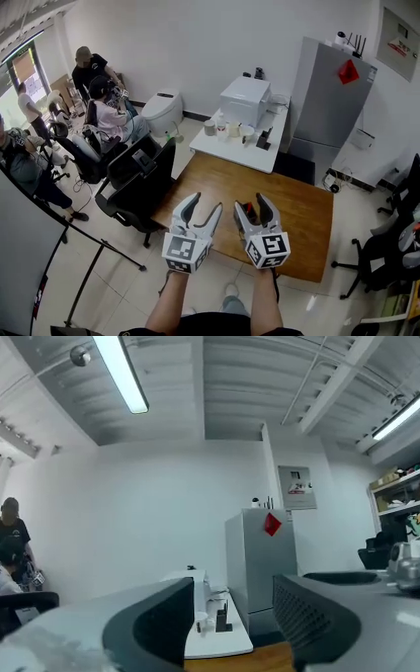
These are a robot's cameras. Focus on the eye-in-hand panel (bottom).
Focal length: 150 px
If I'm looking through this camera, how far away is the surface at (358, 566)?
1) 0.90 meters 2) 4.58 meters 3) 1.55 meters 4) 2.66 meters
3)
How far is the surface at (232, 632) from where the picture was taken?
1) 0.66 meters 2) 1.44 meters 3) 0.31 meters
1)
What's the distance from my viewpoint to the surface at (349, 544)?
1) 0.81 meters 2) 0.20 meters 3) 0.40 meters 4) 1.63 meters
4)
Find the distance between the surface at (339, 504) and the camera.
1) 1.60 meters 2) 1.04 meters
1)
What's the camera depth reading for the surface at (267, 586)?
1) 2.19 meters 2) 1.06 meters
2)
